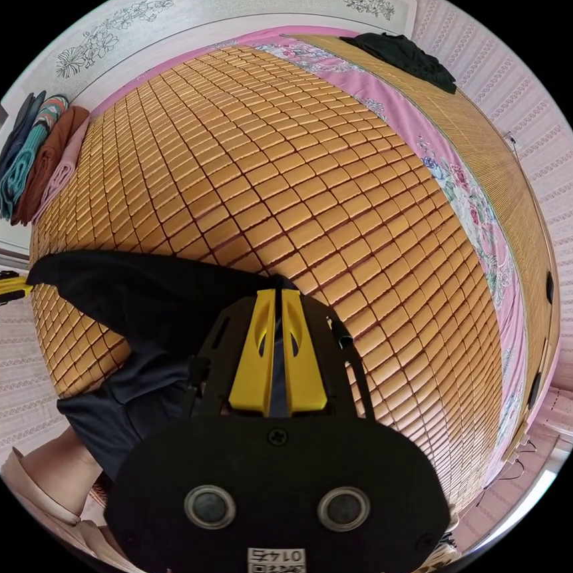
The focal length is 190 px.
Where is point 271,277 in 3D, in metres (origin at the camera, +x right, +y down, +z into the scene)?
(-0.013, -0.008, 0.161)

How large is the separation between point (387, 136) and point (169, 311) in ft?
1.138

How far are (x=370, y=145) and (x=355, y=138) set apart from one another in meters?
0.020

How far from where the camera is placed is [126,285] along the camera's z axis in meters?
0.151

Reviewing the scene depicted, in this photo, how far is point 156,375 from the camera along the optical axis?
5.68 inches

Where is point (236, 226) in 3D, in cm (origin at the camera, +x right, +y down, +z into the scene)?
(-4.6, -5.6, 16.5)

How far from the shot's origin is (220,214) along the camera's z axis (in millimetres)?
166

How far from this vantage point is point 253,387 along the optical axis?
2.43 inches

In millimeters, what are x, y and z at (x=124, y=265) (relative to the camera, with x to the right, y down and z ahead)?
(-171, -23, 151)

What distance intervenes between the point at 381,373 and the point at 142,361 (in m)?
0.244

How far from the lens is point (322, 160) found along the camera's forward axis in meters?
0.177

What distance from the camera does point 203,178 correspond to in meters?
0.169

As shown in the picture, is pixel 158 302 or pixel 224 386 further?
pixel 158 302

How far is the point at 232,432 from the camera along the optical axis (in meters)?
0.043

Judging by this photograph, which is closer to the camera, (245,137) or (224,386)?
(224,386)

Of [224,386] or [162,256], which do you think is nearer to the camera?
[224,386]

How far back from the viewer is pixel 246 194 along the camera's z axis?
0.169 meters

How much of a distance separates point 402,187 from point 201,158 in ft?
0.779

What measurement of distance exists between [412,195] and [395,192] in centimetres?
2.8

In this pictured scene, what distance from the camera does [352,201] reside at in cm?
17.4

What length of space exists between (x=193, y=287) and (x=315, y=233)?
0.124 metres
